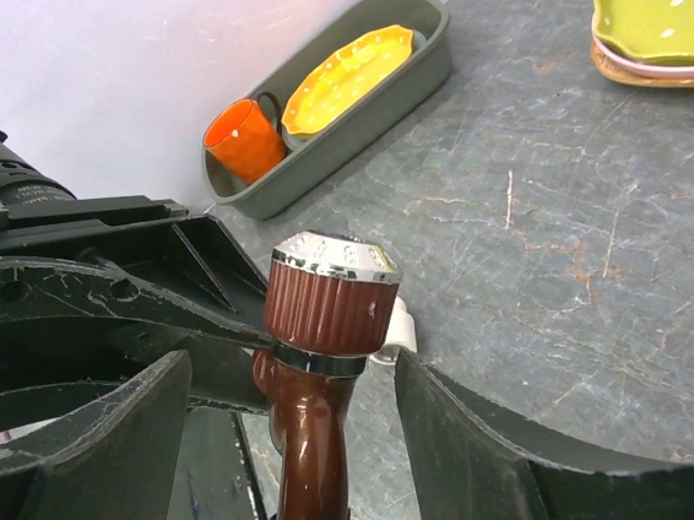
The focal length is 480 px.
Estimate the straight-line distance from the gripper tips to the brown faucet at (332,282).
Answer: About 3.7 cm
